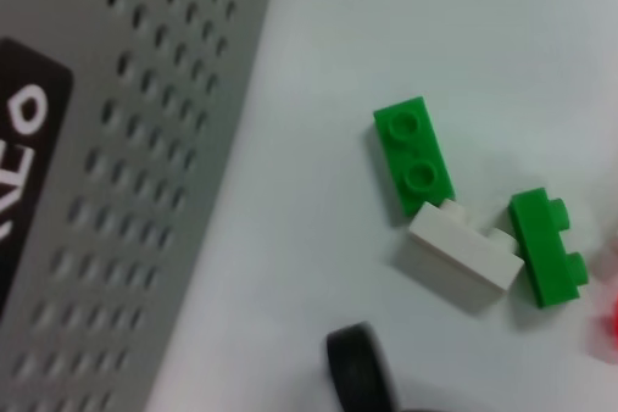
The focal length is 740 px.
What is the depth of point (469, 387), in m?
0.211
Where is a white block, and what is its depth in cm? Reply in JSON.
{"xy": [443, 229], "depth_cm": 20.7}
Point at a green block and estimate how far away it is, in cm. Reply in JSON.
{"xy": [421, 178], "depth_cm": 21.7}
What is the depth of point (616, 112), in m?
0.221
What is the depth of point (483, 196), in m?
0.221
